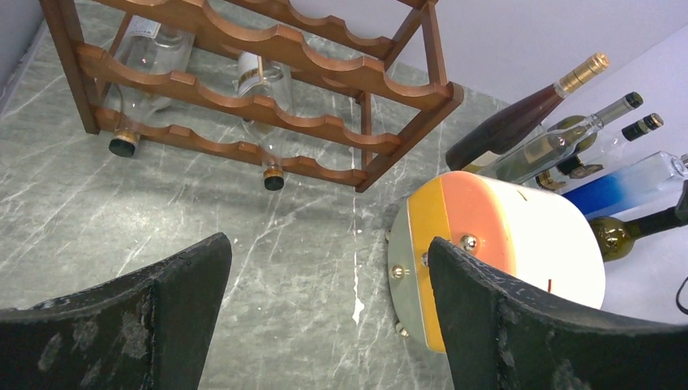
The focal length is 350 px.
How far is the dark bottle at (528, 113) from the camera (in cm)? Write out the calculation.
Actual size ≈ 5.3 cm
Endpoints: (519, 101), (537, 125)
Size in pixels = √((537 - 519)² + (125 - 101)²) = 30 px
Depth = focal length · actual size / size in pixels = 350 · 5.3 / 30 = 61.8 cm
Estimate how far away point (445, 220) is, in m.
0.464
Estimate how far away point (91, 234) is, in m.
0.437
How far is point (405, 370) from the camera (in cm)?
53.5
